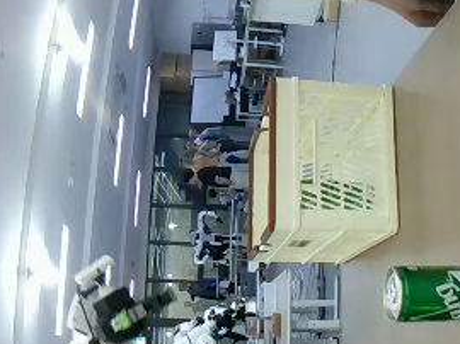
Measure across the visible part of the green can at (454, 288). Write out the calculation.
True span ≈ 5.0 cm
Edge pixels: (454, 268), (454, 321)
Span in pixels = 321 - 268 = 53 px
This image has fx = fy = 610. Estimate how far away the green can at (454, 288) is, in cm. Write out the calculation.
Distance from the camera = focal length × true span / span in pixels = 610 × 5.0 / 53 = 57.5 cm
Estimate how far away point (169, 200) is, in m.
4.880
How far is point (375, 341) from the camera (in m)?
1.059
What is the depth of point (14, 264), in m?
3.461
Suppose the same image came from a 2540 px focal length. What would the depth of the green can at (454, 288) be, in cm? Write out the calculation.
Distance from the camera = focal length × true span / span in pixels = 2540 × 5.0 / 53 = 239.6 cm
